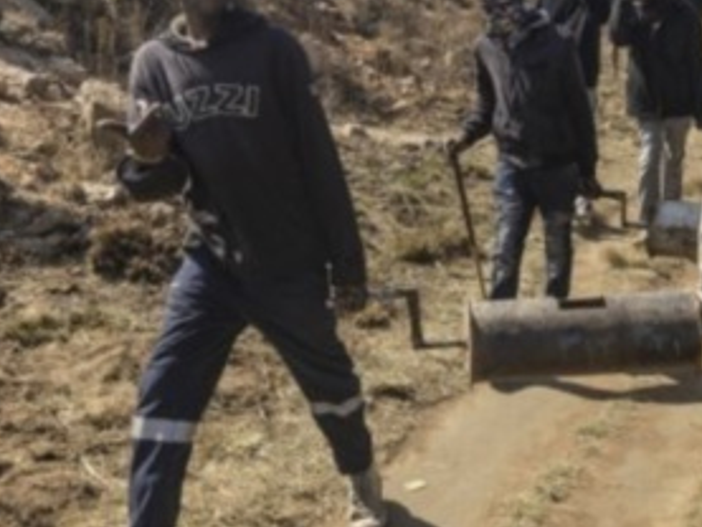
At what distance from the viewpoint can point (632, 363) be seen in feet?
17.1

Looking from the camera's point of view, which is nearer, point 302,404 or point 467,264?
point 302,404

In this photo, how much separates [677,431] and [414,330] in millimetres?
1342

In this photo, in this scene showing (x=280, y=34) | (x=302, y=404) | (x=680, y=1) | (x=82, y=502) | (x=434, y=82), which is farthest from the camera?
(x=434, y=82)

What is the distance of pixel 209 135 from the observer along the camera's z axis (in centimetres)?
423

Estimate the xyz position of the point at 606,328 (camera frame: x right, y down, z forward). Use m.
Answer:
(1.04, 0.26, 5.19)

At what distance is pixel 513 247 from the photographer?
6569 millimetres

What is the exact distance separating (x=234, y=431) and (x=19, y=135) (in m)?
4.65

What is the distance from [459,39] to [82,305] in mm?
12770

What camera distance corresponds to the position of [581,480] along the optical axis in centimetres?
554

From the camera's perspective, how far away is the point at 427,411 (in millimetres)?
6414

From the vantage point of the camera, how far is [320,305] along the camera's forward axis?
14.6 ft

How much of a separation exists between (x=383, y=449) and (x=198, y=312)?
71.4 inches

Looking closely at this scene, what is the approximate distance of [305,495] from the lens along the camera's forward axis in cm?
540

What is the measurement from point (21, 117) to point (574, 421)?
570 cm

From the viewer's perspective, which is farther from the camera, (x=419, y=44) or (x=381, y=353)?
(x=419, y=44)

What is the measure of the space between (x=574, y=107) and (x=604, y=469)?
5.98 ft

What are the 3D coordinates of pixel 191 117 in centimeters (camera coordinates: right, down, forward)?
(-50, -47, 424)

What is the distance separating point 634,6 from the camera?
325 inches

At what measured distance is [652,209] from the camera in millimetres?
8323

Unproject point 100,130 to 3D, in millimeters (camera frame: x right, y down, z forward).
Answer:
(-813, -437, 4382)

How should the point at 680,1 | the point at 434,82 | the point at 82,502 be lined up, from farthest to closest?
the point at 434,82 > the point at 680,1 > the point at 82,502

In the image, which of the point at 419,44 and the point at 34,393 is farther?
the point at 419,44
